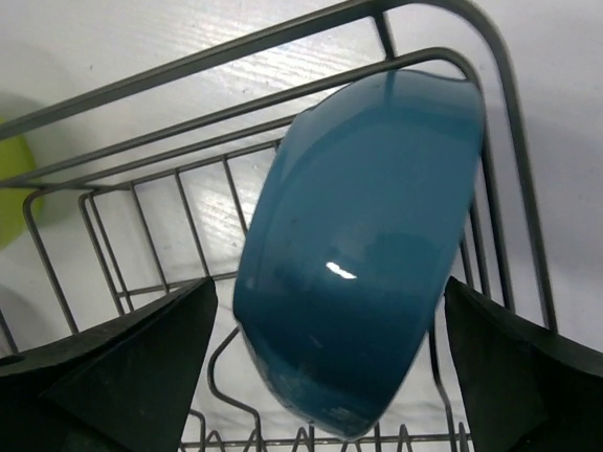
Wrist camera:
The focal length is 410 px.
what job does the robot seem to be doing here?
handling dishes at a wire rack
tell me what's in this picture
a glossy dark blue dish sits tilted in a dark wire rack on a pale surface, with two black gripper fingers reaching in and a bit of something yellow-green at the left edge.
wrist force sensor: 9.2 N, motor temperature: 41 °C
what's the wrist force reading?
9.2 N
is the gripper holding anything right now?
doesn't look like it, the fingers are open
